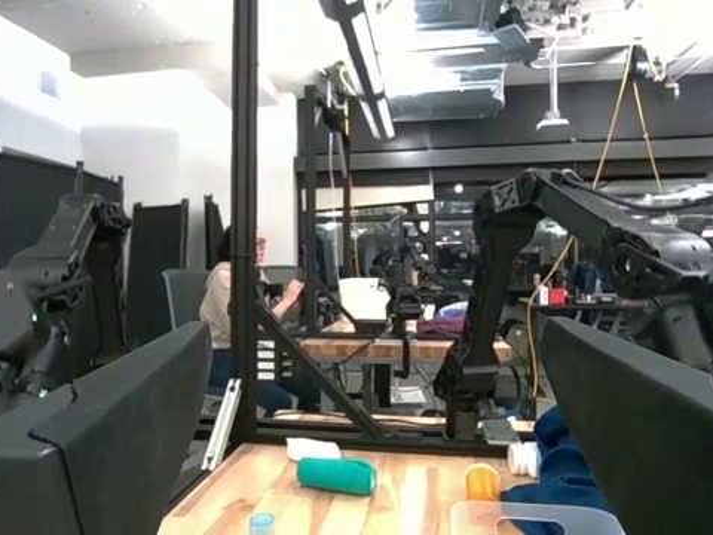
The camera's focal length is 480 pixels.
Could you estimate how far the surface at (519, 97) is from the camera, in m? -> 4.479 m.
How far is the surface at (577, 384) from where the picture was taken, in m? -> 0.095 m.
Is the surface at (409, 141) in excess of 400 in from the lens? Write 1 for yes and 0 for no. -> 0
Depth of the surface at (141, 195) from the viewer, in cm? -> 359.5 cm.
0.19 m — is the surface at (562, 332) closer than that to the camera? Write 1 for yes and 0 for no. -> 1
